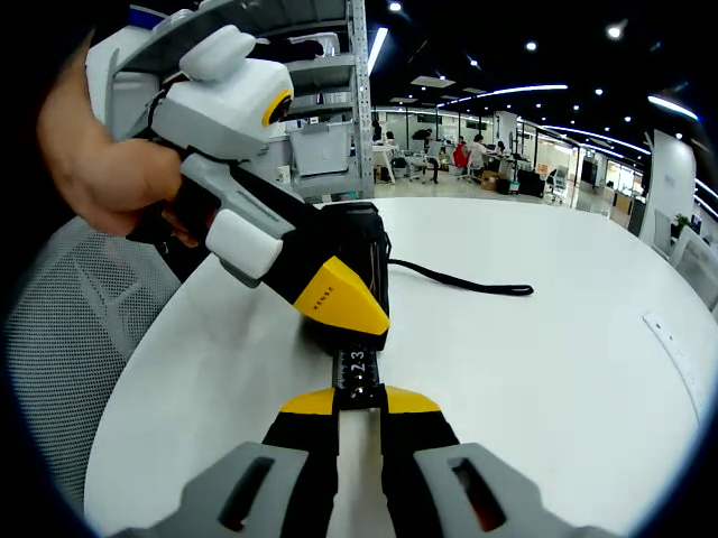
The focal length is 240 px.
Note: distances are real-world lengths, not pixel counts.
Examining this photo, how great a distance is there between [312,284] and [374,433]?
3.37 inches

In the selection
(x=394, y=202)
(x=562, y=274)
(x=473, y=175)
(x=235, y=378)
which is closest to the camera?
(x=235, y=378)

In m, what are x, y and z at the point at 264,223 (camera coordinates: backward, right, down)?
(-0.097, -0.044, -0.024)

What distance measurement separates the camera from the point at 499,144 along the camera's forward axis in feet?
13.415

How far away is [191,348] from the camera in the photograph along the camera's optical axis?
0.513ft

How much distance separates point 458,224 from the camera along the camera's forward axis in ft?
1.140

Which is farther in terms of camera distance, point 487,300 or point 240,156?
point 487,300

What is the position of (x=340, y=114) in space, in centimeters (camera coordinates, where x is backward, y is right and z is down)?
(-188.0, -22.4, -156.1)

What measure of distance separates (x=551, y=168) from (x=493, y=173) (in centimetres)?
196.7

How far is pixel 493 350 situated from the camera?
5.80 inches

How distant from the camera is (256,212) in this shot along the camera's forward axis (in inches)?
3.91

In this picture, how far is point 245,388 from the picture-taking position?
0.130 m

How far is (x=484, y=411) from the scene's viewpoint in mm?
109

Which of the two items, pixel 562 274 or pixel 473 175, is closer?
pixel 562 274

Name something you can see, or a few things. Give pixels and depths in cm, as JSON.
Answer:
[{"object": "numbered blade", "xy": [357, 368], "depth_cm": 12.7}, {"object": "case", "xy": [359, 252], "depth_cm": 13.1}]

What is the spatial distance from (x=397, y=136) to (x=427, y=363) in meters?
6.042

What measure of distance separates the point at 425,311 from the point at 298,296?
0.113 meters

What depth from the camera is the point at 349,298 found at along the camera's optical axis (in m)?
0.118
